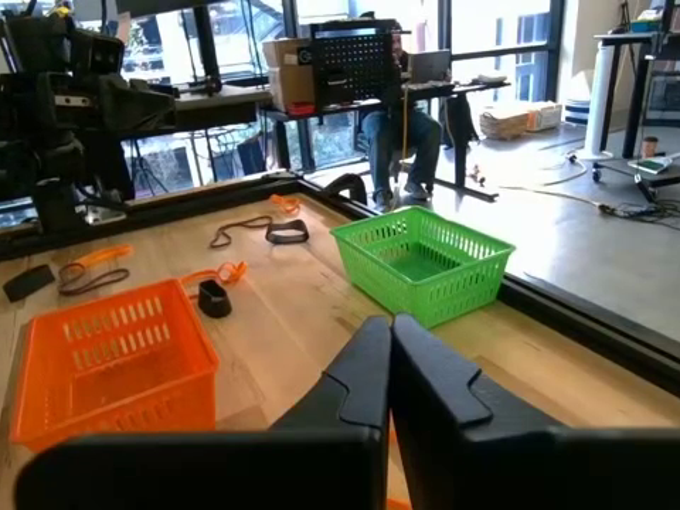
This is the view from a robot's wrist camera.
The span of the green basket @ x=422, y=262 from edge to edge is 17 centimeters.
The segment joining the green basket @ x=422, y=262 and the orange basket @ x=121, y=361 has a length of 31 centimeters.
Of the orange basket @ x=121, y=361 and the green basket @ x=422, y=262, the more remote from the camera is the green basket.
